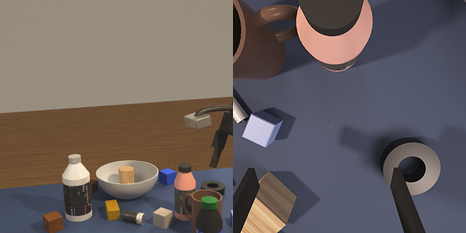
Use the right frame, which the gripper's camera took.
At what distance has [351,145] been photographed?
232mm

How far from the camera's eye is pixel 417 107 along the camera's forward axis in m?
0.227

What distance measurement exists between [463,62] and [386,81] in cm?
8.8

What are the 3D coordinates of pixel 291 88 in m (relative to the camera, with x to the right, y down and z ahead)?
(-0.070, -0.034, 0.216)

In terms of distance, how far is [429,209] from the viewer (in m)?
0.251

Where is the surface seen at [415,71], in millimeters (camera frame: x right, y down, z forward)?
(75, -51, 220)

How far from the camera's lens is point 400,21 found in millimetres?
210

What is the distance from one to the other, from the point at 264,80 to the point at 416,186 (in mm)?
217

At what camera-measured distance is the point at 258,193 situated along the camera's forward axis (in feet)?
0.629

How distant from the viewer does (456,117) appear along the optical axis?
9.11 inches

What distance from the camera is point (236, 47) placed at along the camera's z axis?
202mm

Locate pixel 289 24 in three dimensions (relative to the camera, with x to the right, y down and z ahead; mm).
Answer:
(-67, -104, 204)

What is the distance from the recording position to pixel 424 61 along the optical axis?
8.61 inches

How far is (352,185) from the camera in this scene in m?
0.241

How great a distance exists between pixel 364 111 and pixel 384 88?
0.116ft
